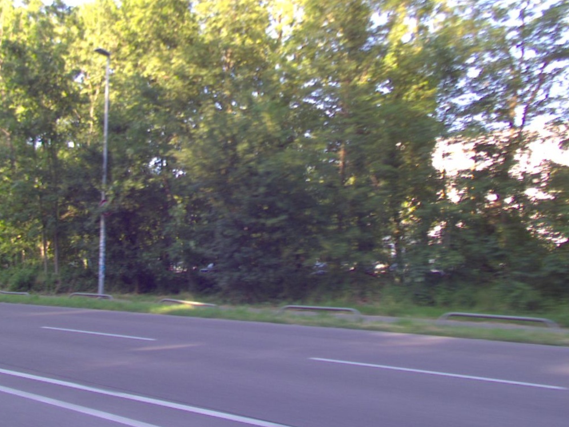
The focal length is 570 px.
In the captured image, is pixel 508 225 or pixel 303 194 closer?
pixel 508 225

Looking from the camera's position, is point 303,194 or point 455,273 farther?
point 303,194

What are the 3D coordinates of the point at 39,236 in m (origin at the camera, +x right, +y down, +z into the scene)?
(-10.57, 0.94, 23.44)

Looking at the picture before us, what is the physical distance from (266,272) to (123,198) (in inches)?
214

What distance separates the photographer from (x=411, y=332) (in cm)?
1067

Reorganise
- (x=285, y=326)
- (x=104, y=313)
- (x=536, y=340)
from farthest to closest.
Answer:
(x=104, y=313) → (x=285, y=326) → (x=536, y=340)

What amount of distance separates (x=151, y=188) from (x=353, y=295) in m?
8.78

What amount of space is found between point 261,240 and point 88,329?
7.49 metres

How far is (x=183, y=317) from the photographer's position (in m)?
13.0

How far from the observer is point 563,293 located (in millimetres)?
14631

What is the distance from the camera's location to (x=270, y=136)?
54.4 ft

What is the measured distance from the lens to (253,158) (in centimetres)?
1626

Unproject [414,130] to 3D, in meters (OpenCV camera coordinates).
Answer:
(3.69, -2.31, 17.31)

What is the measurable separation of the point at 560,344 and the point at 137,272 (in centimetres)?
1420

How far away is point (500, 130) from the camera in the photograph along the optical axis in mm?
17912

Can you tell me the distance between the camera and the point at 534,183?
16.1 m

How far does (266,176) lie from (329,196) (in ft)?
8.04

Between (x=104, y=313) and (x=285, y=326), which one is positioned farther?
(x=104, y=313)

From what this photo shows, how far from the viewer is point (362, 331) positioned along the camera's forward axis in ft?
34.8

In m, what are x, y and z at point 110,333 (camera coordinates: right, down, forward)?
(-3.25, 2.17, 10.28)

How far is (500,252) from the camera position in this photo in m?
15.2

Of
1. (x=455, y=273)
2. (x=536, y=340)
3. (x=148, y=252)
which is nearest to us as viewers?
(x=536, y=340)

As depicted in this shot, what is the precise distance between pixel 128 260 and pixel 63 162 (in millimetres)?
6621
